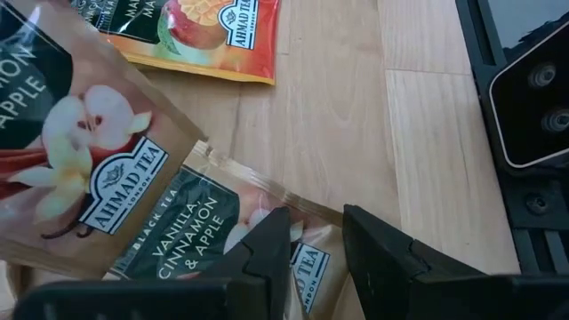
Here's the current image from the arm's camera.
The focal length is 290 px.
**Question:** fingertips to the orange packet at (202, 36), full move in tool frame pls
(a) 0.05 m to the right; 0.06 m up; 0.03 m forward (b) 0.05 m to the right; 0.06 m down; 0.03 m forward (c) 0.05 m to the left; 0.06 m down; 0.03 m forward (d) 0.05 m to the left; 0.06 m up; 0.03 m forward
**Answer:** (d)

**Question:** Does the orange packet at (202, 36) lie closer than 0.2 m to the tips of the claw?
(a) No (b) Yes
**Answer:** (b)

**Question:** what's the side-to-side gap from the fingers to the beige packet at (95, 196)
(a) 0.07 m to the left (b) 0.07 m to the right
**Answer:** (a)

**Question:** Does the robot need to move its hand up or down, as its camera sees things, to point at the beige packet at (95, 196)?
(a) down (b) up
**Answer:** (b)

